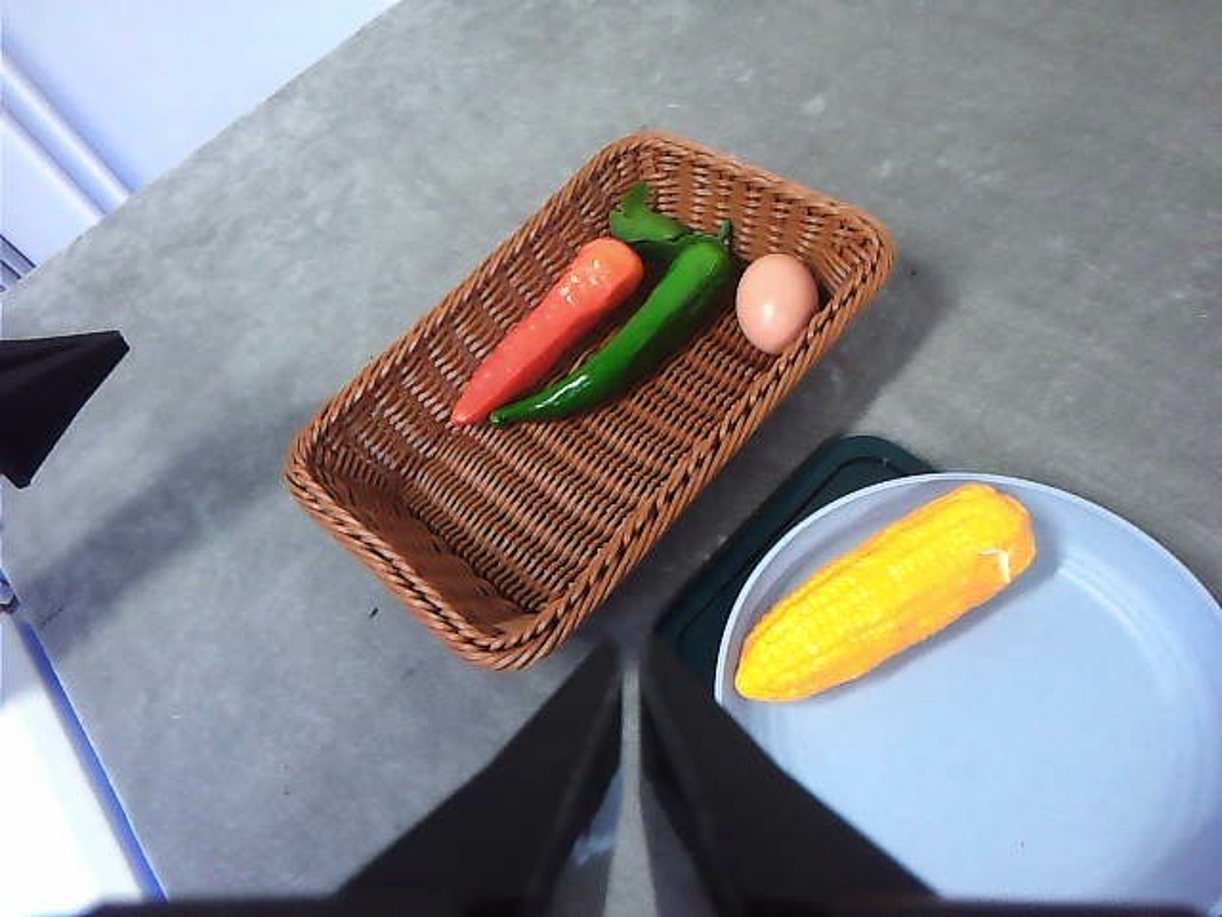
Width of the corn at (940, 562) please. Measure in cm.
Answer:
roughly 4 centimeters
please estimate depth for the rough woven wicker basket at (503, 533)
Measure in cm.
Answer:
roughly 44 centimeters
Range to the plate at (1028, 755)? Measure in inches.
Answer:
roughly 13 inches
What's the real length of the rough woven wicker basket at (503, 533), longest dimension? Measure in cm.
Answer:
roughly 28 centimeters
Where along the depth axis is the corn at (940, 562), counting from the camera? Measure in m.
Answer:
roughly 0.34 meters
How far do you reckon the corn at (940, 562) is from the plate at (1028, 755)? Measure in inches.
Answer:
roughly 3 inches
